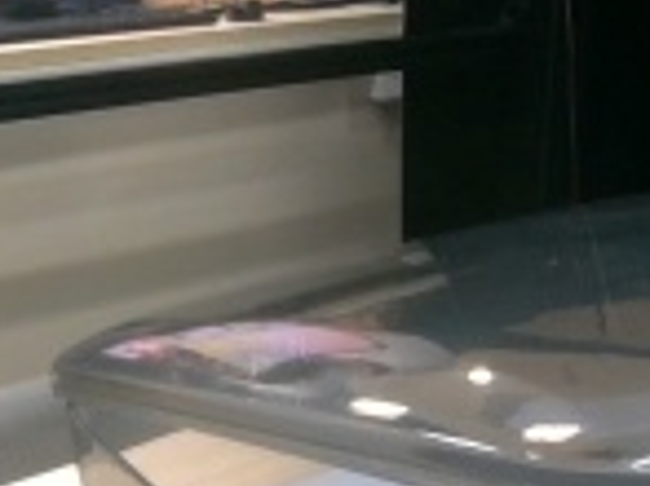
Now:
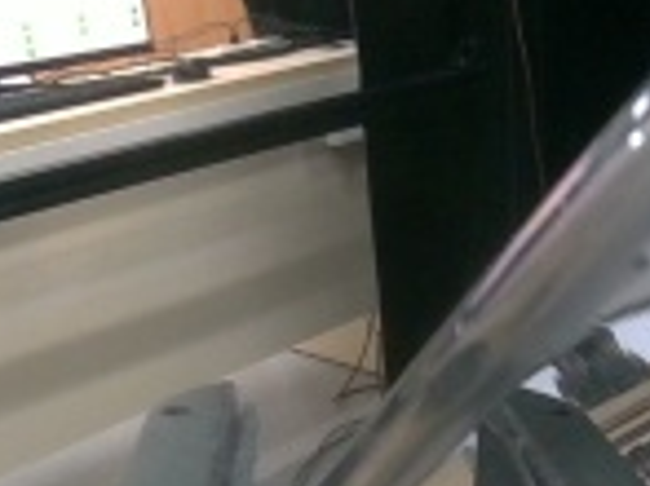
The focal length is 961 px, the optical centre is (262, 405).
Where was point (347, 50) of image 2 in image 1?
[398, 3]
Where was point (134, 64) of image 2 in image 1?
[192, 0]
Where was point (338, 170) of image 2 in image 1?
[379, 125]
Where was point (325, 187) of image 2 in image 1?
[364, 141]
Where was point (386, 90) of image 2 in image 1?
[427, 39]
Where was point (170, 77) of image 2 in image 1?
[224, 15]
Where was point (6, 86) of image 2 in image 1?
[65, 8]
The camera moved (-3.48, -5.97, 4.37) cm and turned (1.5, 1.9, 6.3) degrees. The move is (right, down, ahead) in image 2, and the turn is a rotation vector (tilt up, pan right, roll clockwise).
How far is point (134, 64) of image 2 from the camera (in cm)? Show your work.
Match in image 1: (192, 0)
Lens distortion: small
Corrected for the turn = (192, 0) rotated by (-1.5, -1.9, -6.3) degrees = (118, 40)
Shift in y = 40 - 64 = -24 px
Pixels from centre = 40 - 405 = -365 px
Depth = (focal length * move down - pixels from centre * move ahead) / shift = (961 * (-5.97) - (-365) * 4.37) / (-24) = (-5737.17 - (-1595.05)) / (-24) = -4142.12 / (-24) = 172.6 cm
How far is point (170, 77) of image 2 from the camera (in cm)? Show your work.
Match in image 1: (224, 15)
Lens distortion: small
Corrected for the turn = (224, 15) rotated by (-1.5, -1.9, -6.3) degrees = (152, 51)
Shift in y = 51 - 77 = -26 px
Pixels from centre = 51 - 405 = -354 px
Depth = (focal length * move down - pixels from centre * move ahead) / shift = (961 * (-5.97) - (-354) * 4.37) / (-26) = (-5737.17 - (-1546.98)) / (-26) = -4190.19 / (-26) = 161.2 cm
